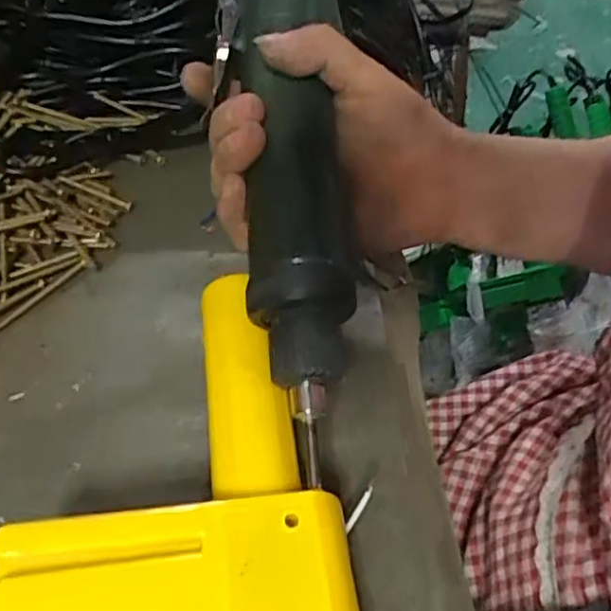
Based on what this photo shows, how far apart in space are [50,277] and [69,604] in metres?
0.183

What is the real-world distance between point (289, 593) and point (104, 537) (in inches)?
2.39

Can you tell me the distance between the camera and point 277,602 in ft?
0.652

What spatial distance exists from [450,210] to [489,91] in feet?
5.549

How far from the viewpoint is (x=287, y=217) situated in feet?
0.848

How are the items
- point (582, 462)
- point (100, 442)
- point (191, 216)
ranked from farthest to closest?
point (191, 216) > point (582, 462) > point (100, 442)

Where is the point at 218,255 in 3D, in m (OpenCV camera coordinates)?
(-0.047, -0.027, 0.341)

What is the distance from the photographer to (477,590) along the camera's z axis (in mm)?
349

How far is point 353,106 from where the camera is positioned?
0.885 feet

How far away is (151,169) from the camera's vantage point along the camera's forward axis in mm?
386

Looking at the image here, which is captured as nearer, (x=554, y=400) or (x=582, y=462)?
(x=582, y=462)

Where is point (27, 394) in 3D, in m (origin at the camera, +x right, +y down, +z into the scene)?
(-0.126, 0.040, 0.290)

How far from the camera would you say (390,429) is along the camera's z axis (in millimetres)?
291

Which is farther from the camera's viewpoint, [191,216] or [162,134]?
[162,134]

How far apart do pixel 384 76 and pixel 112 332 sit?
177 millimetres

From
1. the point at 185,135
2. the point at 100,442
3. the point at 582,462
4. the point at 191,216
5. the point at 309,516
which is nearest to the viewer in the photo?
the point at 309,516

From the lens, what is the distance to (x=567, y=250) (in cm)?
31.2

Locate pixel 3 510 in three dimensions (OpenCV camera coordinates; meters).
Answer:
(-0.123, 0.083, 0.261)

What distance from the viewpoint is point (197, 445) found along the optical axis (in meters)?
0.277

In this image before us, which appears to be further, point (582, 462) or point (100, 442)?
point (582, 462)

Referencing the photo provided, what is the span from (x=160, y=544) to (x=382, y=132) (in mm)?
182

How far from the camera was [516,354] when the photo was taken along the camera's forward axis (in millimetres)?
1061

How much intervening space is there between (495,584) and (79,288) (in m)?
0.258
